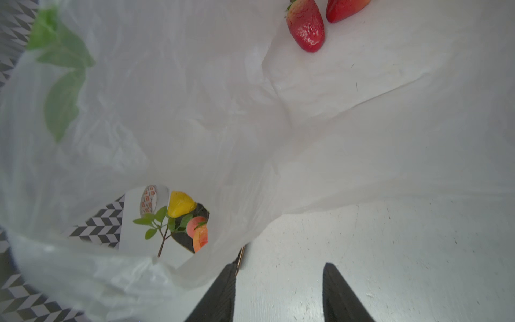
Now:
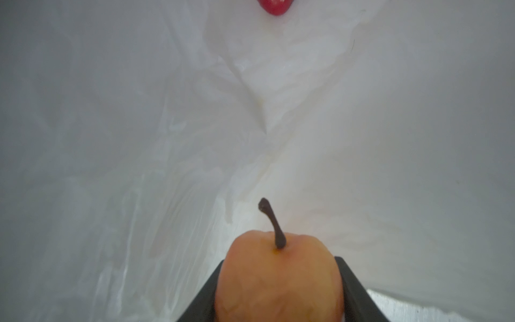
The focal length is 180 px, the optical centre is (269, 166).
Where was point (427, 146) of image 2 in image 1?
[396, 90]
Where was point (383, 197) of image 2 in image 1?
[381, 128]
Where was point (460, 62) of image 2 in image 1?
[397, 45]
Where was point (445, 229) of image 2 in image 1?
[424, 129]
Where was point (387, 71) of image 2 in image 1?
[359, 61]
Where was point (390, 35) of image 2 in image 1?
[355, 44]
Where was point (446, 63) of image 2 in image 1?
[390, 47]
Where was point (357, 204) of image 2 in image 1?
[366, 138]
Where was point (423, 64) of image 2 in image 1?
[378, 51]
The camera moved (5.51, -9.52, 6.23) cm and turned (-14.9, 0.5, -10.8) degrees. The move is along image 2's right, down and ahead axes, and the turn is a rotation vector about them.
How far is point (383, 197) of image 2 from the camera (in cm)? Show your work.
Match in image 1: (381, 128)
Lens distortion: small
Without the rotation = (381, 128) rotated by (14.9, -0.5, 10.8) degrees = (398, 100)
Shift in y = 100 − 197 = -97 px
Pixels from centre = 100 − 166 = -66 px
Depth = (focal length × move down − pixels from centre × move ahead) / shift = (180 × (-9.52) − (-66) × 6.23) / (-97) = (-1713.6 − (-411.18)) / (-97) = -1302.42 / (-97) = 13.4 cm
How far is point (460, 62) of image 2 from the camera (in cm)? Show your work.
Match in image 1: (397, 45)
Lens distortion: small, but non-square pixels can throw off triangulation
Depth by eye ≈ 12.2 cm
